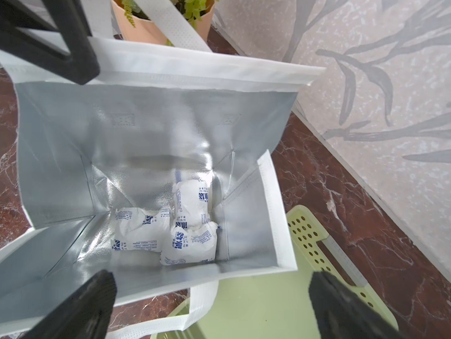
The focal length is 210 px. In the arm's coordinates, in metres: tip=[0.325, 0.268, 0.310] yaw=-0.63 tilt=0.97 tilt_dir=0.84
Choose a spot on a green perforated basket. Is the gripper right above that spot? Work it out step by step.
Green perforated basket: pixel (260, 311)
Spot straight below the gripper: (199, 280)
Error right in the picture: about 0.125 m
Error up in the picture: about -0.040 m
Picture right, in the arm's axes = (cos(yaw), sin(yaw)) = (cos(-0.63), sin(-0.63)) = (0.808, -0.589)
Picture up, in the arm's axes = (-sin(yaw), cos(yaw)) = (0.589, 0.808)
Move = error right * picture right + error up * picture up = 0.125 * (0.808, -0.589) + (-0.040) * (0.589, 0.808) = (0.077, -0.106) m
New position = tip + move = (0.325, 0.268) + (0.077, -0.106) = (0.402, 0.162) m
Distance to move = sqrt(0.077^2 + (-0.106)^2) = 0.131 m
Lined up (within 0.02 m)? 0.131 >= 0.02, so no
